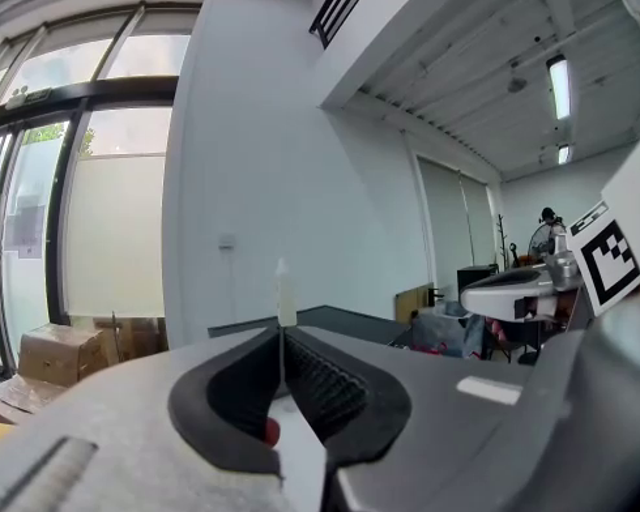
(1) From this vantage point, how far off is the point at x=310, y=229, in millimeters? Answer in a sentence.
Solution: From the viewpoint of this photo, the point at x=310, y=229 is 1322 millimeters away.
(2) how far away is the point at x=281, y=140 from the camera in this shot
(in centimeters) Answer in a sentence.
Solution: The point at x=281, y=140 lies at roughly 123.6 centimeters from the camera.
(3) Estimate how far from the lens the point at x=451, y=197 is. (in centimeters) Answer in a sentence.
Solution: Measured from the camera, the point at x=451, y=197 is 280.8 centimeters away.
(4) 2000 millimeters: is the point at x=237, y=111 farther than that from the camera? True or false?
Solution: False.
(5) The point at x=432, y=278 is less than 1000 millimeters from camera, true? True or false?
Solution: False.
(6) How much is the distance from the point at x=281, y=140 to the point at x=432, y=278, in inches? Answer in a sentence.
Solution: The 3D distance between the point at x=281, y=140 and the point at x=432, y=278 comes to 78.4 inches.
